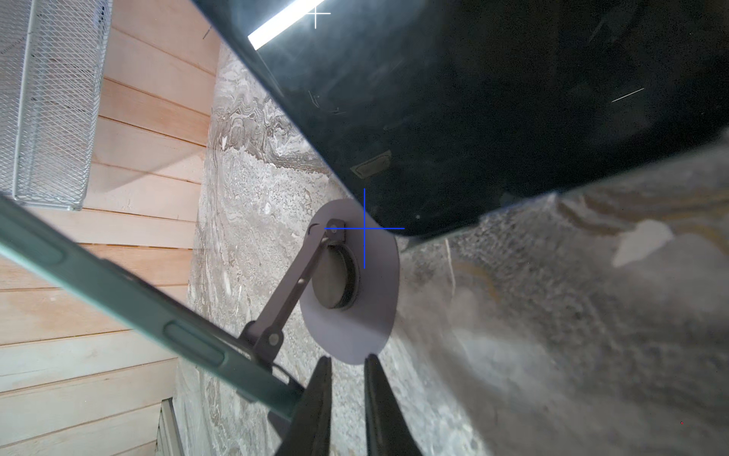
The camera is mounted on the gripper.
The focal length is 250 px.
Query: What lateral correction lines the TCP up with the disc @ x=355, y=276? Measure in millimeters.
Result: right: 6 millimetres
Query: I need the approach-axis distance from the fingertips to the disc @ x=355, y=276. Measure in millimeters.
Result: 47 millimetres
